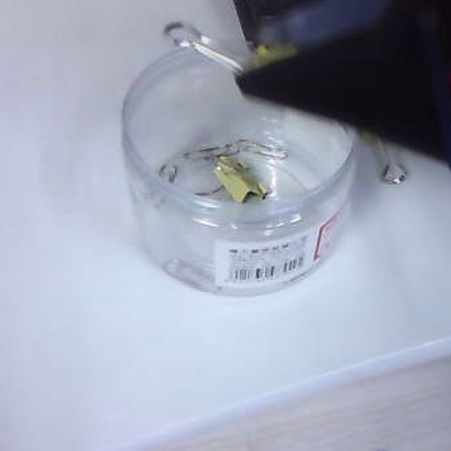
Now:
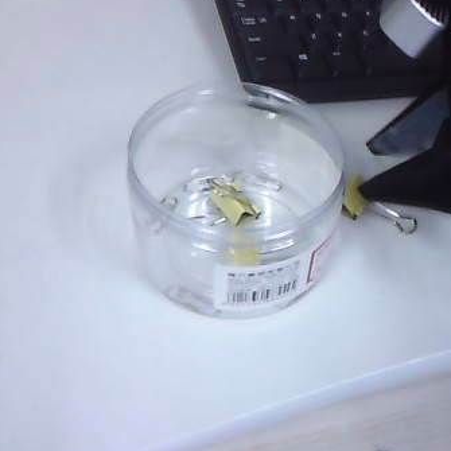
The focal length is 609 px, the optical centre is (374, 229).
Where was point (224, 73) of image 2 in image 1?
[227, 32]
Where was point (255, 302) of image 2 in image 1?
[258, 279]
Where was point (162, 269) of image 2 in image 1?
[160, 244]
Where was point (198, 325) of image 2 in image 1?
[199, 302]
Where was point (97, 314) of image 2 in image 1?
[92, 289]
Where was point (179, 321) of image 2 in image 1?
[179, 298]
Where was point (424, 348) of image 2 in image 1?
[438, 329]
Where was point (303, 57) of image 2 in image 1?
hidden
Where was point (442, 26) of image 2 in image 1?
moved
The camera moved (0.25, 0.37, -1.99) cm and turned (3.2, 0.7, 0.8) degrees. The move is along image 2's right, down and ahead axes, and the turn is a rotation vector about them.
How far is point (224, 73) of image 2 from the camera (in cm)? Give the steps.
Match in image 1: (227, 32)
Lens distortion: small
With the camera's turn undone = (227, 32) rotated by (-3.2, -0.7, -0.8) degrees = (219, 70)
Shift in x = 219 - 224 = -5 px, too small to triangulate
Depth by eye ≈ 41.5 cm
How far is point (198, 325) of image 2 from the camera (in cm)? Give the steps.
Match in image 1: (199, 302)
Lens distortion: small
With the camera's turn undone = (199, 302) rotated by (-3.2, -0.7, -0.8) degrees = (191, 340)
Shift in y = 340 - 325 = 15 px
Pixels from centre = 340 - 229 = 111 px
Depth = (focal length * move down - pixels from centre * move ahead) / shift = (609 * 0.37 - 111 * (-1.99)) / 15 = (225.33 - (-220.89)) / 15 = 446.22 / 15 = 29.7 cm
